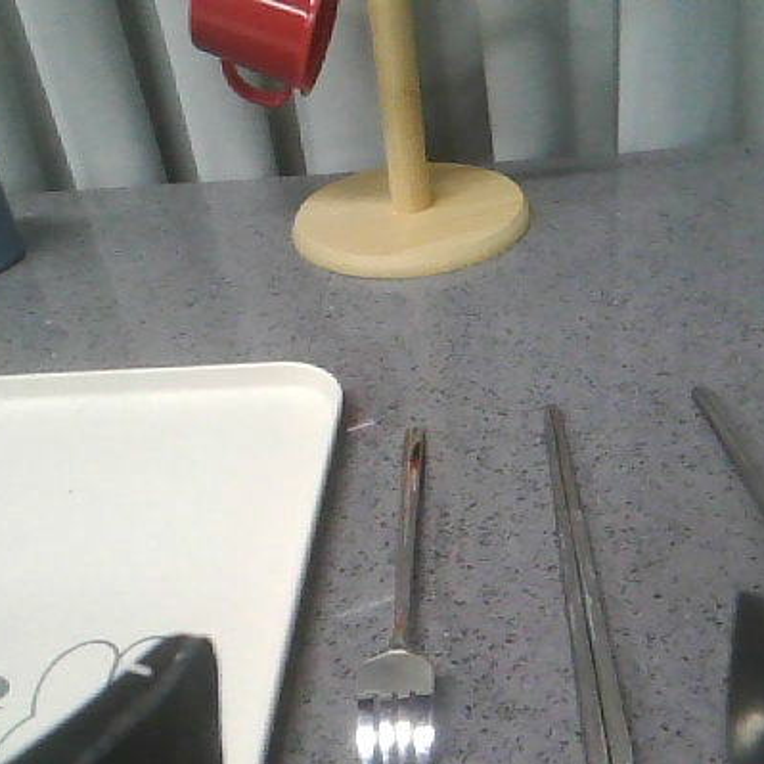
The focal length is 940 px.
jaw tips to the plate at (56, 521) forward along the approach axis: 25.1cm.
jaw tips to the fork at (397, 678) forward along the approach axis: 15.5cm.
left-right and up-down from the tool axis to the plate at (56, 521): Left 17.0cm / down 9.7cm.
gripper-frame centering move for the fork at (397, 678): Left 2.4cm / down 10.5cm.
